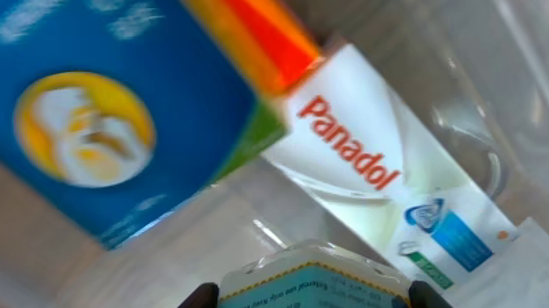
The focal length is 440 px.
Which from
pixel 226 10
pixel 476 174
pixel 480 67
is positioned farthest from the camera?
pixel 476 174

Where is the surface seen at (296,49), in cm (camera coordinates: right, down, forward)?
(0.7, -3.2, 13.4)

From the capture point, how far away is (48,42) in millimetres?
90

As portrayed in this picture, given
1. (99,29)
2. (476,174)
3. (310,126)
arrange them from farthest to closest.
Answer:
1. (476,174)
2. (310,126)
3. (99,29)

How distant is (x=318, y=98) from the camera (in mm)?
159

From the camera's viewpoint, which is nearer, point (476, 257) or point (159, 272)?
point (476, 257)

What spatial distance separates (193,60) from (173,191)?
0.104 feet

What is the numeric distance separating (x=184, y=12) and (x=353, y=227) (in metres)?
0.123

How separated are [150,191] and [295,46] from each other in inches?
2.41

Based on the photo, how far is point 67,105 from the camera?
96 mm

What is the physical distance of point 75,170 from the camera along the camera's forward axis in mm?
103

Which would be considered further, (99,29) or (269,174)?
(269,174)

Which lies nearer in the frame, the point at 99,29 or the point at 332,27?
the point at 99,29

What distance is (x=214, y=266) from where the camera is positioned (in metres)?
0.225

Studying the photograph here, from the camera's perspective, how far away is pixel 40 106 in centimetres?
9.6

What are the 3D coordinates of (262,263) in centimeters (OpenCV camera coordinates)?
(-0.2, 2.2, 9.1)

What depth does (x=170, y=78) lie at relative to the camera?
9.4 centimetres

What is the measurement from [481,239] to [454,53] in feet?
0.271

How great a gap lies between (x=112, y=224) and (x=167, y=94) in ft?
0.120

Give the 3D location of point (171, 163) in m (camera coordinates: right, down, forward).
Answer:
(-0.023, 0.002, 0.102)

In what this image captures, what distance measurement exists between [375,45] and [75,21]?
0.122 meters

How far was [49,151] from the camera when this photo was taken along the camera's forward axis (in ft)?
0.330

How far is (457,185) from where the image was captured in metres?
0.177
